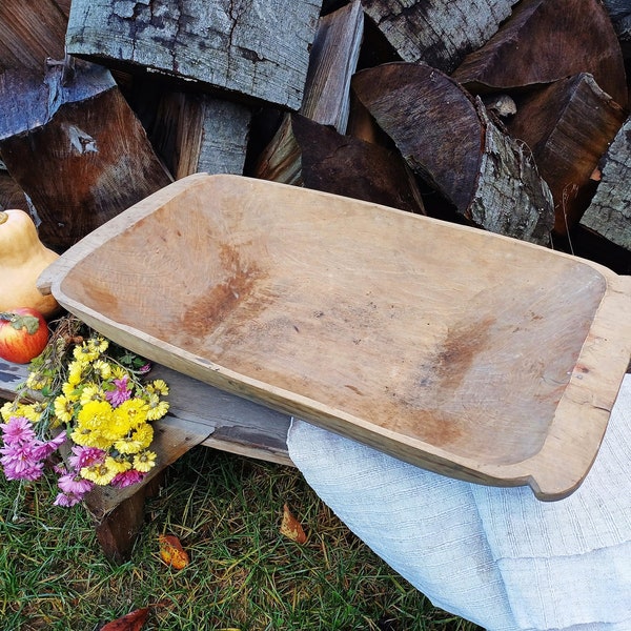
Next: overall length of the fallen dry leaf seen at (292, 527). In centimeters, please. Reply in plain English. The true length of the fallen dry leaf seen at (292, 527), not its pixel size, is 6 centimeters.
Sanity check: how long is the yellow chrysanthemum seen at (136, 440) really, in centimeters? Reply in plain English. The longest side of the yellow chrysanthemum seen at (136, 440) is approximately 5 centimeters.
